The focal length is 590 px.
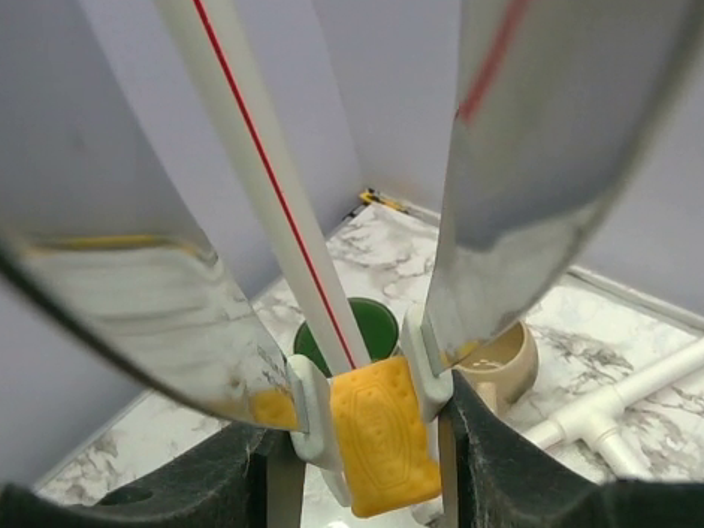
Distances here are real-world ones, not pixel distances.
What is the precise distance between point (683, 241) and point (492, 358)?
0.741 feet

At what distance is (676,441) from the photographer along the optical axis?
0.506 m

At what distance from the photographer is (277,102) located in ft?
2.493

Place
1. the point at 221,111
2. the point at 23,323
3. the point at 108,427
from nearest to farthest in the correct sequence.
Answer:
the point at 221,111 → the point at 23,323 → the point at 108,427

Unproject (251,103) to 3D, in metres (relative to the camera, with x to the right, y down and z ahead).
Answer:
(-0.037, -0.059, 0.226)

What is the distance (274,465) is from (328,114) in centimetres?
76.4

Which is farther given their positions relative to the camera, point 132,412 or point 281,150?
point 132,412

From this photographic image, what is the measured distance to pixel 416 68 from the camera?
27.17 inches

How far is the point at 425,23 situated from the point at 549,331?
359mm

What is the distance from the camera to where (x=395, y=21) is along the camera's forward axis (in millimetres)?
669

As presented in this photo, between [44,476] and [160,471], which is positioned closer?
[160,471]

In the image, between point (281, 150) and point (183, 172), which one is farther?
point (183, 172)

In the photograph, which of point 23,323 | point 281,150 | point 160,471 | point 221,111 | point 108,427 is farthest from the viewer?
point 108,427

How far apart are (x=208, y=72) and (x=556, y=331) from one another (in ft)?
1.694

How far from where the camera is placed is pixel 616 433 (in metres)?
0.500

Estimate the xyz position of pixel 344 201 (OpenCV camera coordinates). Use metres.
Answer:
(-0.010, -0.094, 0.904)

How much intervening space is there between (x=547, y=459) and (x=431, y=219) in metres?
0.746

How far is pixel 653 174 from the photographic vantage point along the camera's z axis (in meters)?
0.542

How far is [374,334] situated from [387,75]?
0.340m

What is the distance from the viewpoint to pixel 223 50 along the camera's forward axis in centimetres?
21.0

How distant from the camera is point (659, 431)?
517 mm

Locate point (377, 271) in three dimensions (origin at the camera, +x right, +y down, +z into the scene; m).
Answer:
(0.034, 0.010, 0.766)

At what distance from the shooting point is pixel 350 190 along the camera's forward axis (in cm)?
90.4
